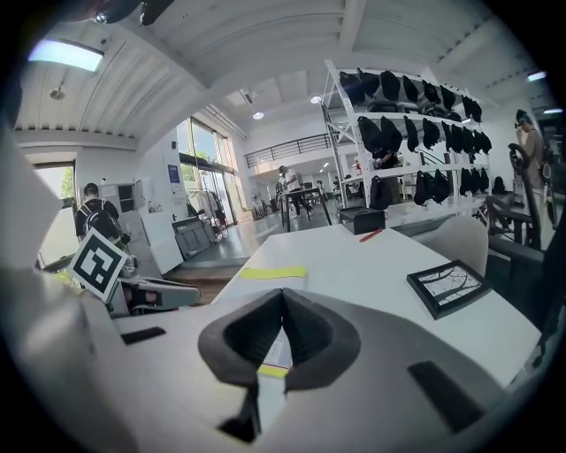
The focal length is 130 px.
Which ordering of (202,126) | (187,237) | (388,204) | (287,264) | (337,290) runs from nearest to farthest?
(337,290), (287,264), (388,204), (187,237), (202,126)

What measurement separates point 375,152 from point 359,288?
0.913 metres

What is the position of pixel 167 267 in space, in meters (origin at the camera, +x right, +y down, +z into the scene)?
(-1.754, 0.667, 1.614)

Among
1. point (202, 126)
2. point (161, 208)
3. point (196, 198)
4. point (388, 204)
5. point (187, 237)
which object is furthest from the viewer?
point (202, 126)

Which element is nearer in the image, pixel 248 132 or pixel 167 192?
pixel 167 192

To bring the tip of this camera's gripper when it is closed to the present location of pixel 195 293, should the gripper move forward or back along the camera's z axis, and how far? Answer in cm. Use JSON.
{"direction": "forward", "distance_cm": 7.5}

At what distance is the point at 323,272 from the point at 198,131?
5.751 meters

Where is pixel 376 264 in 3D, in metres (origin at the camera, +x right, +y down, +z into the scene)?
(0.231, 0.100, 0.281)

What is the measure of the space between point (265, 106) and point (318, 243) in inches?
238.03

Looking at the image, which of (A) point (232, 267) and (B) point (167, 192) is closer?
(A) point (232, 267)

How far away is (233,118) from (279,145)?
7.365 feet

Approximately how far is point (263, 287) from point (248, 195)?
213.57 inches

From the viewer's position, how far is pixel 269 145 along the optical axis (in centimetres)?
510.9

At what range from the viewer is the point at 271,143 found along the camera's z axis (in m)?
5.088

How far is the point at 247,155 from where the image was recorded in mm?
5213

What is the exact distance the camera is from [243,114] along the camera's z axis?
14.451 feet

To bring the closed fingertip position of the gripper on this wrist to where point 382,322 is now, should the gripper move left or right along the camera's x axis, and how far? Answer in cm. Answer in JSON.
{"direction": "right", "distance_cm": 5.6}

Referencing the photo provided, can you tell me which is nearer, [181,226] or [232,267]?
[232,267]

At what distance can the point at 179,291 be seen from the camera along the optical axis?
0.156 m

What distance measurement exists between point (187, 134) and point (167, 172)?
227.8 centimetres

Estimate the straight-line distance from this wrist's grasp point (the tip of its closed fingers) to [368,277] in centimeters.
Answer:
24.9

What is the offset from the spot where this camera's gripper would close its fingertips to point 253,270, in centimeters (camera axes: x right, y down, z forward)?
(-7.9, 8.4, 27.2)

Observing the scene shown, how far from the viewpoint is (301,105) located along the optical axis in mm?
4427

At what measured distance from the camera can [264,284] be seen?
0.309 meters

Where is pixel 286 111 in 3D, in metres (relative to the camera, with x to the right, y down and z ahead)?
(0.156, -4.707, 4.571)

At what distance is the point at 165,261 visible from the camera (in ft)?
5.321

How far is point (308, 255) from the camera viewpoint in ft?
1.400
